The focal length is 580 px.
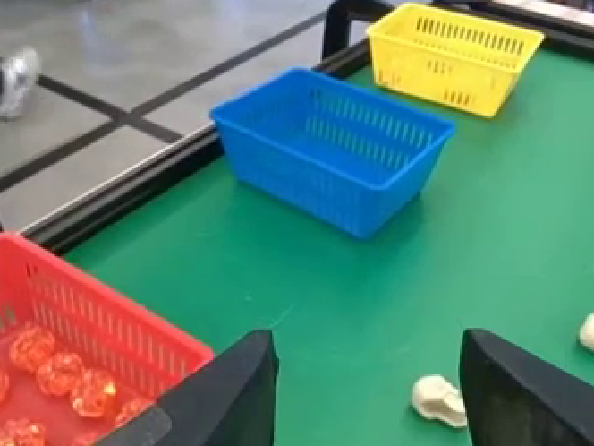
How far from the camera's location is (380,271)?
0.401 meters

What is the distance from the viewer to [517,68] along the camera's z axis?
1.751 feet

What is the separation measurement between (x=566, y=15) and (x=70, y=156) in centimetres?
144.5

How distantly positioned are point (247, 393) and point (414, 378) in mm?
269

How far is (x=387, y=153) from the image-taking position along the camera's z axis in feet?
1.585

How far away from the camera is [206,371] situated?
85 millimetres

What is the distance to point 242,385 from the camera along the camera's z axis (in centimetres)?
8.0

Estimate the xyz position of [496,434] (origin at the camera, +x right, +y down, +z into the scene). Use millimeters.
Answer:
(30, 32, 86)

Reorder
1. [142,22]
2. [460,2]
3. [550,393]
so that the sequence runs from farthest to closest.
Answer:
1. [142,22]
2. [460,2]
3. [550,393]

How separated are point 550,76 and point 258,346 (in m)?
0.670

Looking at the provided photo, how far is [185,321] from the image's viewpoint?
35.5cm

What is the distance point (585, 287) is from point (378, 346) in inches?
6.42

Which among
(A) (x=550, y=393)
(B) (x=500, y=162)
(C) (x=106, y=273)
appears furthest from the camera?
(B) (x=500, y=162)

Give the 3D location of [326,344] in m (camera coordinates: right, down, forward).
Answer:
(0.018, 0.073, 0.345)

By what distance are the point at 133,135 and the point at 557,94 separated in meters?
1.498

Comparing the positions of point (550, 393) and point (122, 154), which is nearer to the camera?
point (550, 393)

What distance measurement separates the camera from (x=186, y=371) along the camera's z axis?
0.905ft

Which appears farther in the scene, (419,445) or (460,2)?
(460,2)

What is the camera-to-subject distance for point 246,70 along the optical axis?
231.5 centimetres

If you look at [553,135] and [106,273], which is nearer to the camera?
[106,273]

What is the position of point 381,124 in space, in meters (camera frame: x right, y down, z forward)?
(0.070, -0.080, 0.479)

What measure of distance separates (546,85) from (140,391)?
21.73 inches

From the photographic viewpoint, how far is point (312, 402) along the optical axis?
12.30 inches
